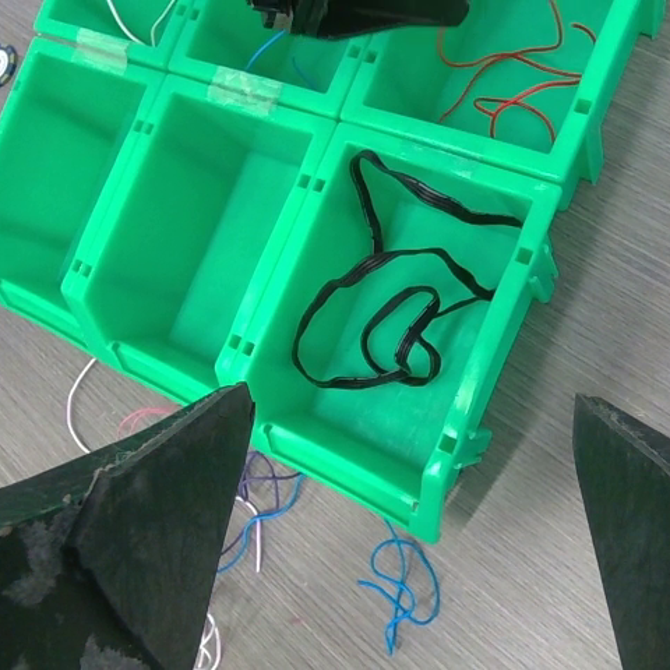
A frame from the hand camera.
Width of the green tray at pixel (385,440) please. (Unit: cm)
Around 12.2cm, I'd say.
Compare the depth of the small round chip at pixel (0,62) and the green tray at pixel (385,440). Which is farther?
I think the small round chip.
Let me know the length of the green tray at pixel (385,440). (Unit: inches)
That's around 7.2in.
